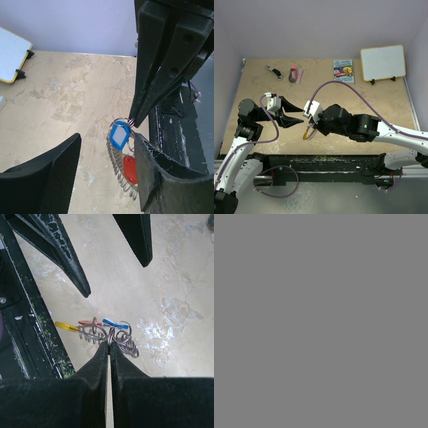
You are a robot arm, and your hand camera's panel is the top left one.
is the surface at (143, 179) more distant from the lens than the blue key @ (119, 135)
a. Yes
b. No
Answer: b. No
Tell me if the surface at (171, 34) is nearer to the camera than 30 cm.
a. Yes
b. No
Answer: a. Yes
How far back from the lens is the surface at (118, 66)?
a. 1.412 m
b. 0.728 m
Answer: b. 0.728 m
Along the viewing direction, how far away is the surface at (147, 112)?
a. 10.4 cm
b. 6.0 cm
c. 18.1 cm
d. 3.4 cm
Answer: c. 18.1 cm
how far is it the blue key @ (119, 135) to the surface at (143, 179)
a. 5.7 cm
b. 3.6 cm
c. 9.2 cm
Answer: c. 9.2 cm
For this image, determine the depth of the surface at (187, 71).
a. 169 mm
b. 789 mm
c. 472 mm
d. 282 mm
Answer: a. 169 mm
